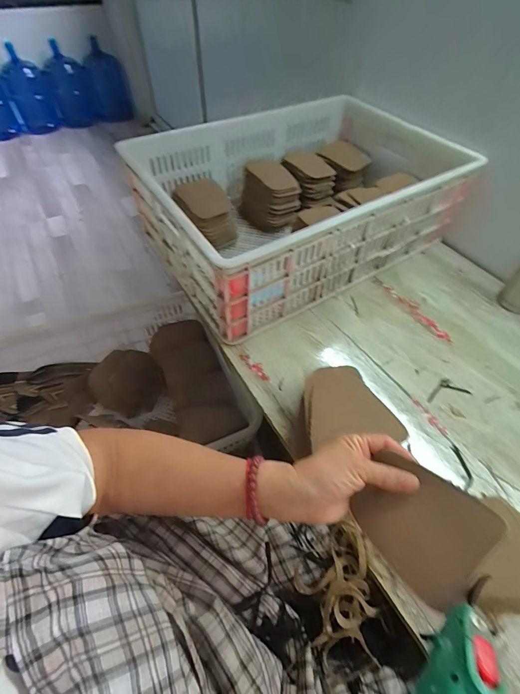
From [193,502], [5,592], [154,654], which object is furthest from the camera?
[193,502]

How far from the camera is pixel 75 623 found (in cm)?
17.9

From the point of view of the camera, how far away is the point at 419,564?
261 millimetres

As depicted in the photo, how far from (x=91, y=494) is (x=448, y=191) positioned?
76.7 centimetres

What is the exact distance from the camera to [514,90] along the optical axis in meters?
1.329

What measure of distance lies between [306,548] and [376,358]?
1.072 ft

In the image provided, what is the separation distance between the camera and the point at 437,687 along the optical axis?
0.198m

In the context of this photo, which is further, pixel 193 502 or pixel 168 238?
pixel 168 238

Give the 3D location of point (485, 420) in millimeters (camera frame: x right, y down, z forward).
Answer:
(357, 116, 511)

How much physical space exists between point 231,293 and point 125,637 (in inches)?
15.16

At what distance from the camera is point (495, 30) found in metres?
1.150

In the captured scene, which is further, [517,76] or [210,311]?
[517,76]

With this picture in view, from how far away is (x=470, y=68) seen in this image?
1.306 metres

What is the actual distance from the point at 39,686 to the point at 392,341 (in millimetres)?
587

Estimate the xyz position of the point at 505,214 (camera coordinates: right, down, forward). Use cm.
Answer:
(123.2, -66.6, 162.5)

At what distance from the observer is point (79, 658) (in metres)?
0.167

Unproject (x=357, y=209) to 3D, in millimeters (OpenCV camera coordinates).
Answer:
(155, -218, 514)

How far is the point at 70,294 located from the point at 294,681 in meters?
1.831

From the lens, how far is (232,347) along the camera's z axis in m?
0.583

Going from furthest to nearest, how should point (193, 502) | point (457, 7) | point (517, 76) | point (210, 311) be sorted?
point (517, 76), point (457, 7), point (210, 311), point (193, 502)

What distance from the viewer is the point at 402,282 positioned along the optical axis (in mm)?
717

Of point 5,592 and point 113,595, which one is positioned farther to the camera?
point 113,595

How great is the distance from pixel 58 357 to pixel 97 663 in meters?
0.807
